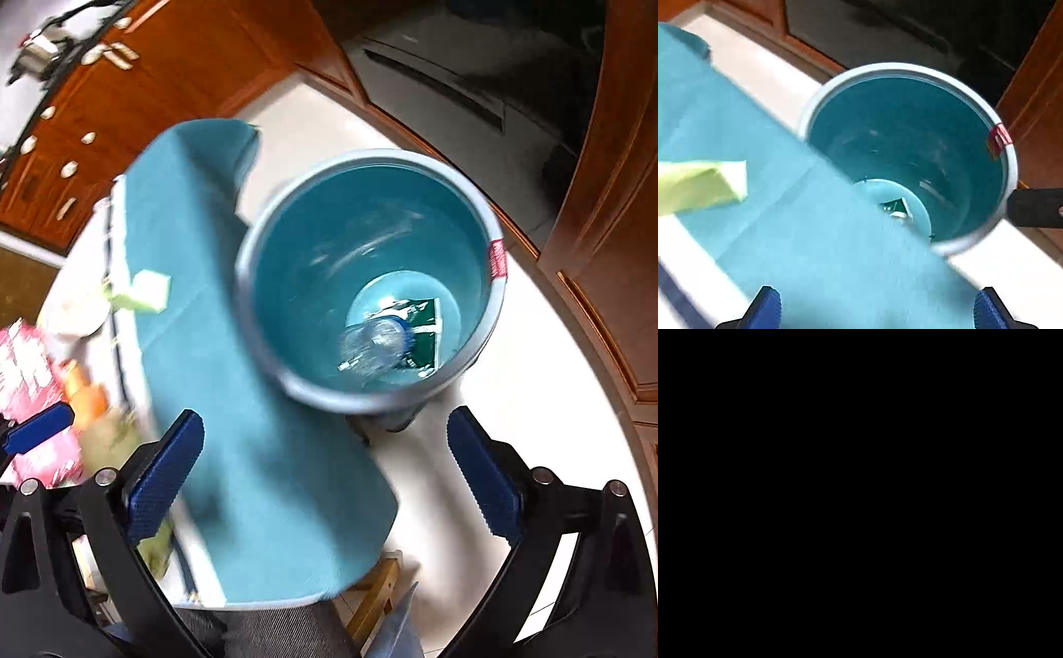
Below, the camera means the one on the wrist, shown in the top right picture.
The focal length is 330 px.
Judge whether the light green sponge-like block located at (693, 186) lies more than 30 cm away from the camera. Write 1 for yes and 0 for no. 0
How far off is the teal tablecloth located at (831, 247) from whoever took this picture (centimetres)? about 22.0 cm
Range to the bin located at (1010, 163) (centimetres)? about 33.4 cm
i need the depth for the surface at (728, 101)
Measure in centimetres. about 28.1 cm
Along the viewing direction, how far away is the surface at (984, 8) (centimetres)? about 44.8 cm
